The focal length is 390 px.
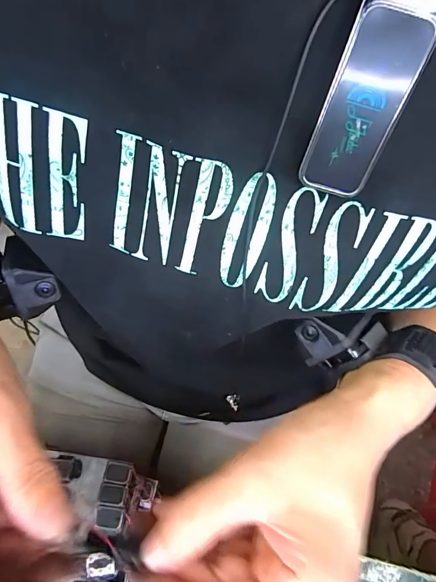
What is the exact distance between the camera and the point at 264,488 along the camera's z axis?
15.8 centimetres

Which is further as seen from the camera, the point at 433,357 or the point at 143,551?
the point at 433,357

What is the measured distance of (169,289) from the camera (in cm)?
22.1

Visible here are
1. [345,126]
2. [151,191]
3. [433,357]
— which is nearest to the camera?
[345,126]

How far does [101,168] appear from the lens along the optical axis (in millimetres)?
184

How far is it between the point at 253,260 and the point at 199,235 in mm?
30

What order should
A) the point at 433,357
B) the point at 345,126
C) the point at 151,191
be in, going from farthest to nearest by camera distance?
the point at 433,357 → the point at 151,191 → the point at 345,126

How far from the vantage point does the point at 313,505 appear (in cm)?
15.5

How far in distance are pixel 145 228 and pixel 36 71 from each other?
0.255ft

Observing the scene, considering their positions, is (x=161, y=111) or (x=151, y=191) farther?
(x=151, y=191)

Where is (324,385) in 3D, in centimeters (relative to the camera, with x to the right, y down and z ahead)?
(10.3, 9.2, 37.4)

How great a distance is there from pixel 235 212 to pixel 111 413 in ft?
0.941

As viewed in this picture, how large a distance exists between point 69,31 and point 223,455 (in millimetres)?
375

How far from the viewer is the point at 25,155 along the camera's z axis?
0.592 feet

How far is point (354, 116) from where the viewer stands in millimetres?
147

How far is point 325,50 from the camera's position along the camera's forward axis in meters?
0.139

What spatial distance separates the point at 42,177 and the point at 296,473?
177 millimetres

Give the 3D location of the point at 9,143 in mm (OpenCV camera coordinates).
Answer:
(-94, -66, 177)

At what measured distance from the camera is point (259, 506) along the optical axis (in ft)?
0.511

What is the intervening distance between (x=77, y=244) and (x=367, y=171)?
14.4cm

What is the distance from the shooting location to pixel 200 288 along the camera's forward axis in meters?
0.216

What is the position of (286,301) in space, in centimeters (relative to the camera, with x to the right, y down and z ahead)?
(3.6, 0.6, 20.5)

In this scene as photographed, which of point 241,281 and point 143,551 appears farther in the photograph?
point 241,281
